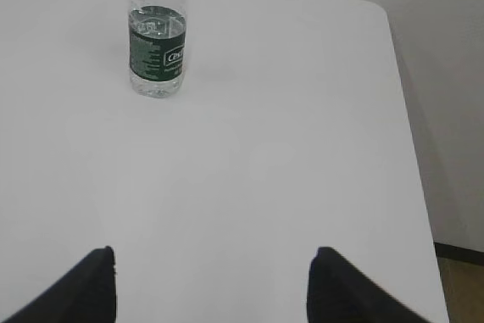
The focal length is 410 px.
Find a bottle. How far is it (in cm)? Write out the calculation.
Position in the image: (157, 12)
Edges: (130, 42), (184, 42)
Span in pixels = 184 - 130 = 54 px
Real span ≈ 5.6 cm
Distance = focal length × real span / span in pixels = 410 × 5.6 / 54 = 42.5 cm
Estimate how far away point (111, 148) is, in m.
0.421
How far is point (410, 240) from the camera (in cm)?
41.2
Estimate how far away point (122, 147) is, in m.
0.425
